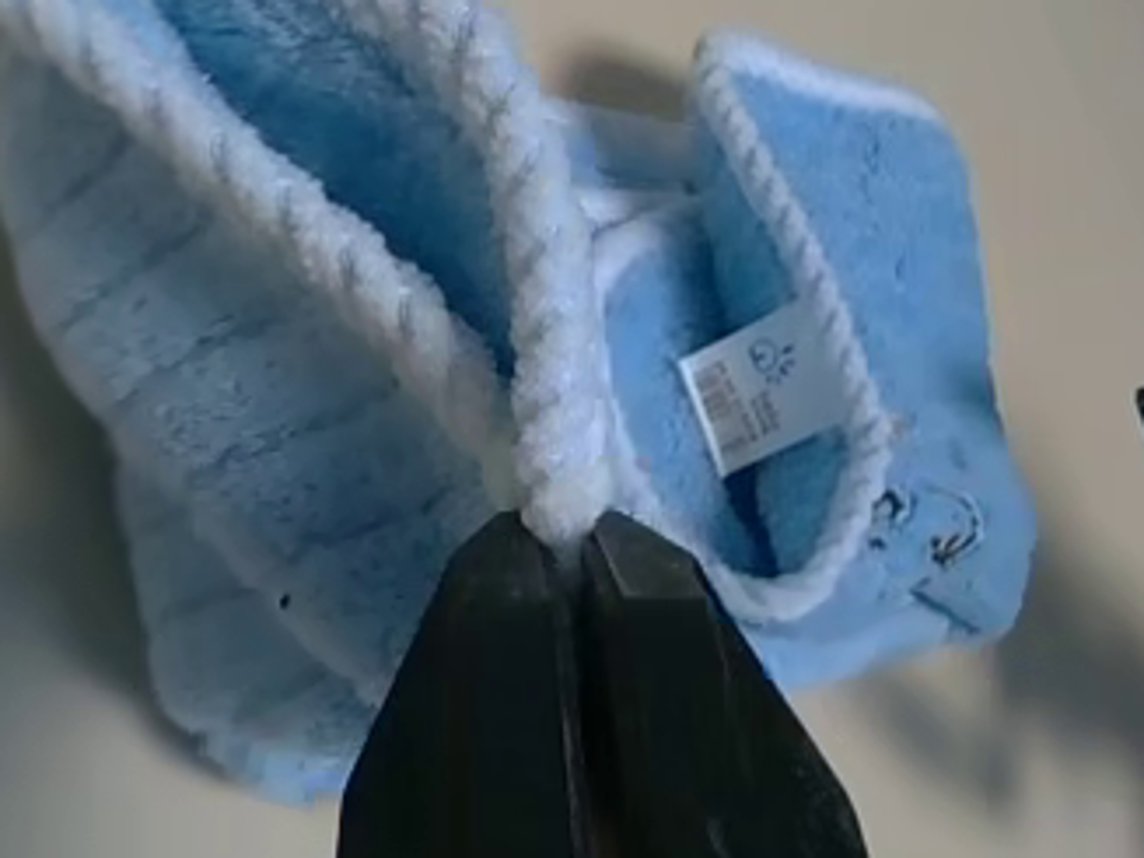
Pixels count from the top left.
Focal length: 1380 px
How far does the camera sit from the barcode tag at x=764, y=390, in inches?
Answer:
Looks like 9.3 in.
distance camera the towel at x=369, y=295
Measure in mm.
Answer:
Its depth is about 124 mm.
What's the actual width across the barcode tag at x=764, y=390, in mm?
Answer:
23 mm
